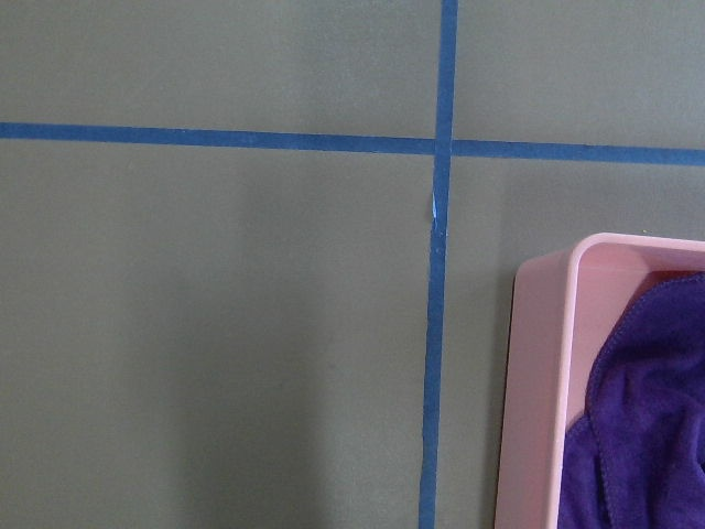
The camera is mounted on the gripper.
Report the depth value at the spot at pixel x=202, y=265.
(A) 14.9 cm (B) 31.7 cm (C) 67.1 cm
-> (B) 31.7 cm
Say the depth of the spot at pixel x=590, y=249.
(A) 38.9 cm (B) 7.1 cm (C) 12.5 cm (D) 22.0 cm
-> (D) 22.0 cm
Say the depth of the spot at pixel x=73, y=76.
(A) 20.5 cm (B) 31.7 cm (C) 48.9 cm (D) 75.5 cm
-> (B) 31.7 cm
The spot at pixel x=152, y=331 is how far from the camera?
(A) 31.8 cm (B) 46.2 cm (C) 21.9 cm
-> (A) 31.8 cm
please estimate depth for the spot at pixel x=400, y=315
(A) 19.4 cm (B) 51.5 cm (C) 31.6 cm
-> (C) 31.6 cm
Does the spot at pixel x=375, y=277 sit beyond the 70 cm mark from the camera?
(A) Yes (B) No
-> (B) No
